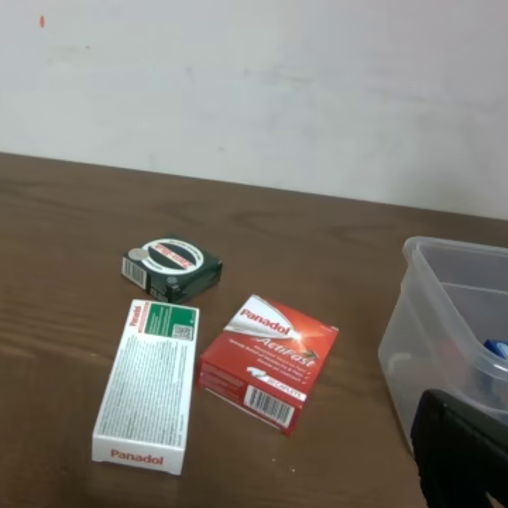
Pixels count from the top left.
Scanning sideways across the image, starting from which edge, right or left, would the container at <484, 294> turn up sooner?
right

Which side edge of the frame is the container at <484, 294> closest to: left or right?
right

